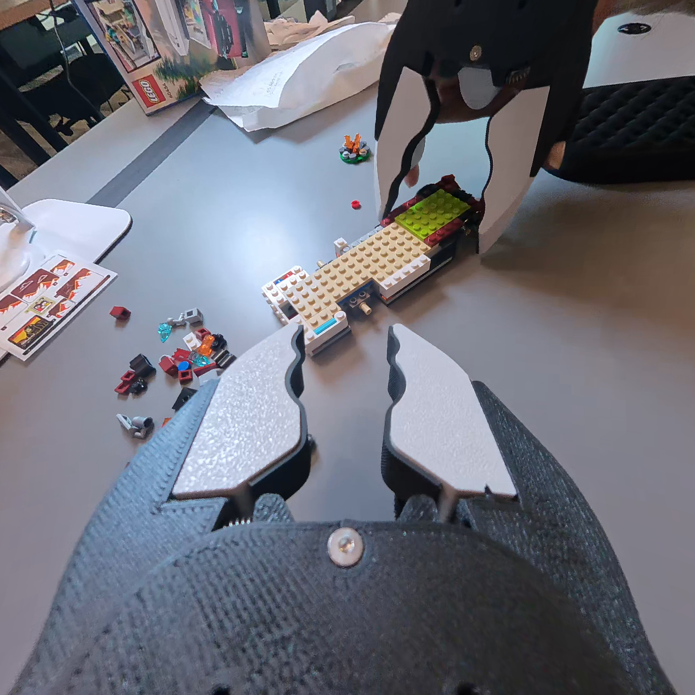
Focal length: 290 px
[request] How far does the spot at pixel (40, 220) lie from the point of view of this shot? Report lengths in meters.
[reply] 0.324 m
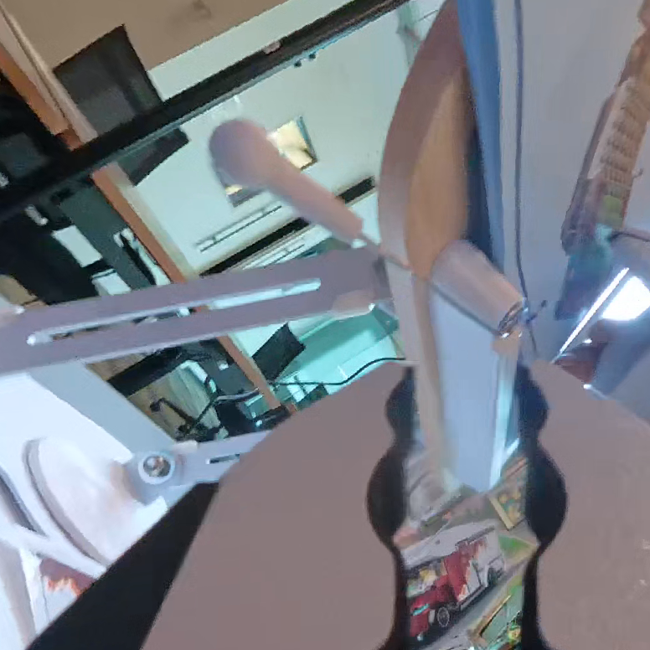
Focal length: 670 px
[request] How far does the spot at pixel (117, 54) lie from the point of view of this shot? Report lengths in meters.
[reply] 2.388 m
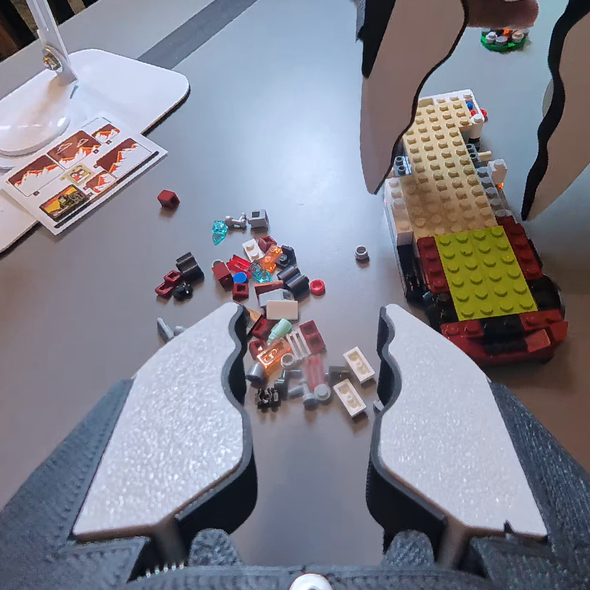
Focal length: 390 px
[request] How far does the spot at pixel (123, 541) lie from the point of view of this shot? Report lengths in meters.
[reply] 0.058 m
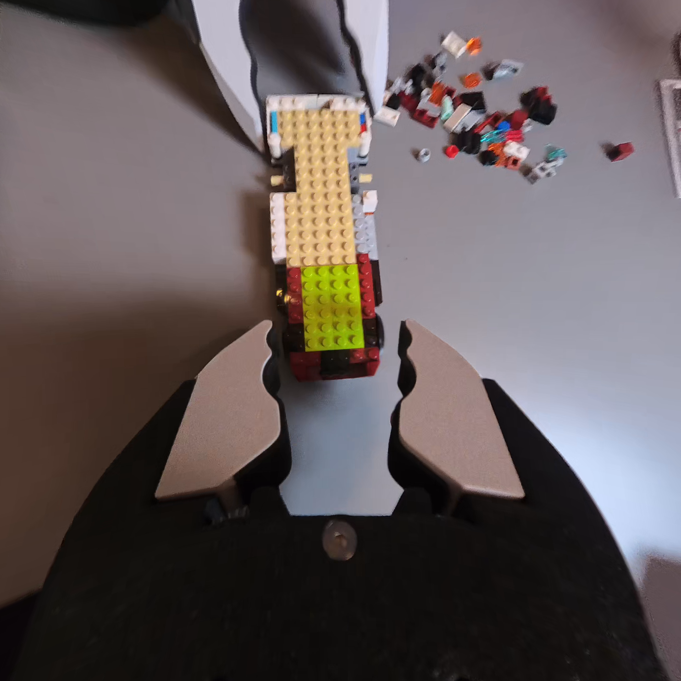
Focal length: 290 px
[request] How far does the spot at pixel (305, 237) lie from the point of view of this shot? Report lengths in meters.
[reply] 0.166 m
